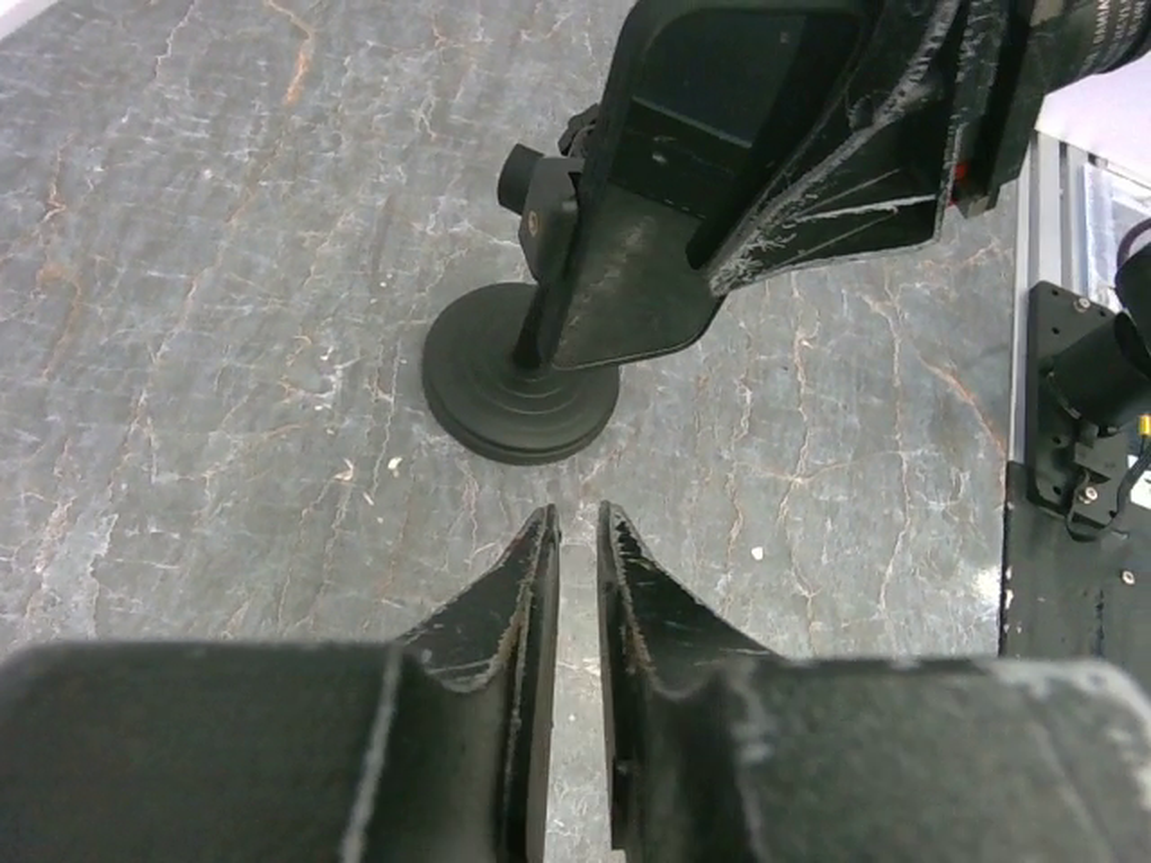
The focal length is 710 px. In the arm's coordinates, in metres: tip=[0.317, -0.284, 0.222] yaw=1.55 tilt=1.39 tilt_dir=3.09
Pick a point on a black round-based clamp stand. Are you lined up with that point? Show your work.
Black round-based clamp stand: pixel (517, 414)
Where the gripper would land if it went straight down: (508, 689)
Gap right in the image ~ -0.004 m
Gap up in the image ~ 0.138 m
Image right, in the arm's axes = (cos(yaw), sin(yaw)) = (cos(1.55), sin(1.55)) = (0.021, 1.000)
Image up, in the arm's axes = (-sin(yaw), cos(yaw)) = (-1.000, 0.021)
Move = gap right * image right + gap up * image up = -0.004 * (0.021, 1.000) + 0.138 * (-1.000, 0.021) = (-0.138, -0.001) m
New position = tip + move = (0.317, -0.284) + (-0.138, -0.001) = (0.179, -0.285) m
Length of the move = sqrt((-0.138)**2 + (-0.001)**2) = 0.138 m
Lined up (within 0.02 m)? 0.138 >= 0.02, so no
